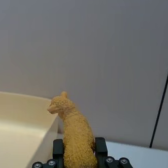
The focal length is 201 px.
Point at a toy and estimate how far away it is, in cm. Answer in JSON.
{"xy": [78, 139], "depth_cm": 16.4}
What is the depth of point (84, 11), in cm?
34.0
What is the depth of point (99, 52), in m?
0.37
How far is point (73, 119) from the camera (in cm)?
17.8
